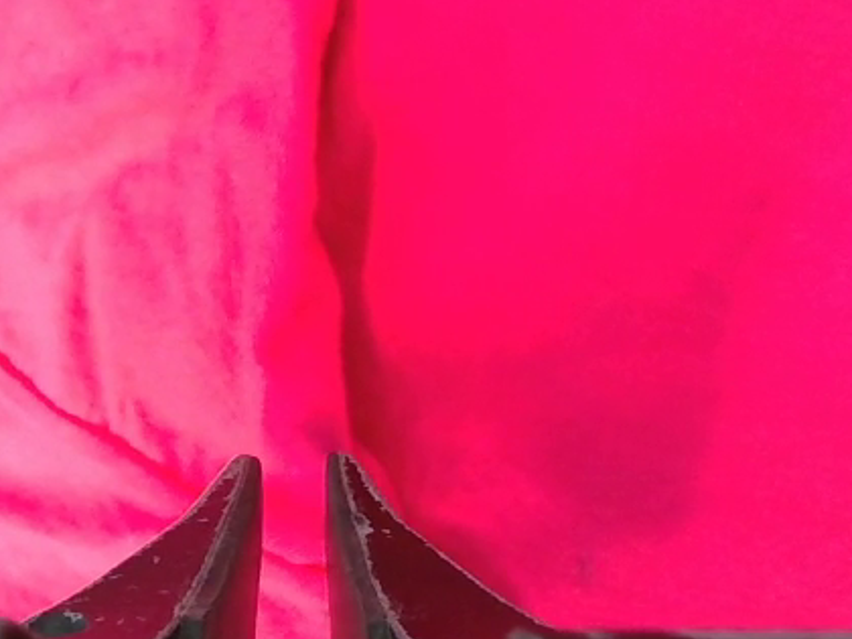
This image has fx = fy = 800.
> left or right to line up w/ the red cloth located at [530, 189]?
right
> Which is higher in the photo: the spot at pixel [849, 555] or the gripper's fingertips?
the gripper's fingertips
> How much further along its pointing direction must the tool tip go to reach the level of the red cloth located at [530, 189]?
3.3 centimetres
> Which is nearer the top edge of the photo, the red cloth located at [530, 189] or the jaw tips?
the red cloth located at [530, 189]
